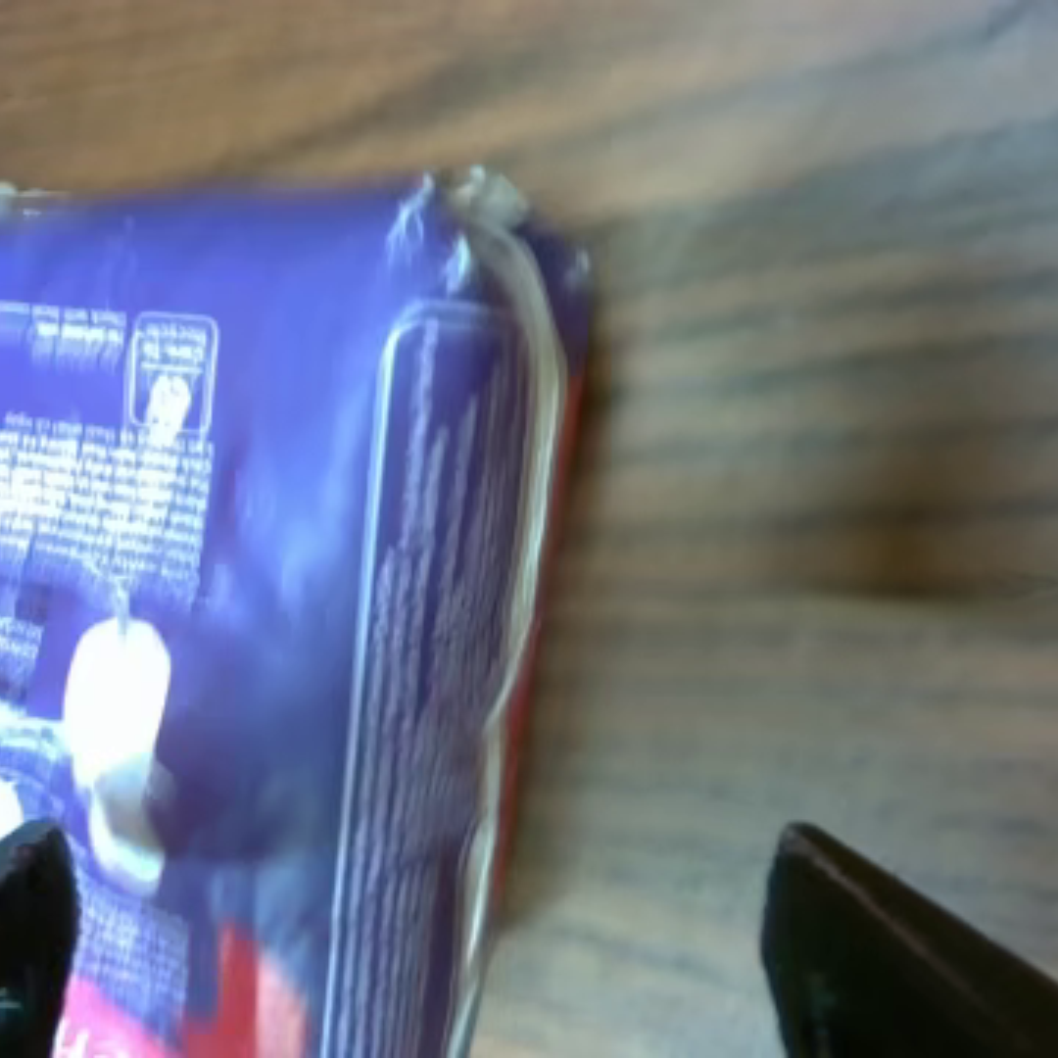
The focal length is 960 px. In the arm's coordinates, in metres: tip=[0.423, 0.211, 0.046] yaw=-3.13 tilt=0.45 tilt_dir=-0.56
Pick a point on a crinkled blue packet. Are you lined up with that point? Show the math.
Crinkled blue packet: pixel (101, 459)
Going straight down, the gripper lands at: (470, 799)
Offset right in the image: about -0.038 m
Offset up in the image: about 0.039 m
Image right, in the arm's axes = (cos(yaw), sin(yaw)) = (cos(-3.13), sin(-3.13)) = (-1.000, -0.012)
Image up, in the arm's axes = (-sin(yaw), cos(yaw)) = (0.012, -1.000)
Move = offset right * image right + offset up * image up = -0.038 * (-1.000, -0.012) + 0.039 * (0.012, -1.000) = (0.038, -0.039) m
Target = tip + move = (0.423, 0.211) + (0.038, -0.039) = (0.461, 0.172) m
Length of the move = sqrt(0.038^2 + (-0.039)^2) = 0.054 m
Lined up (within 0.02 m)? 0.054 >= 0.02, so no
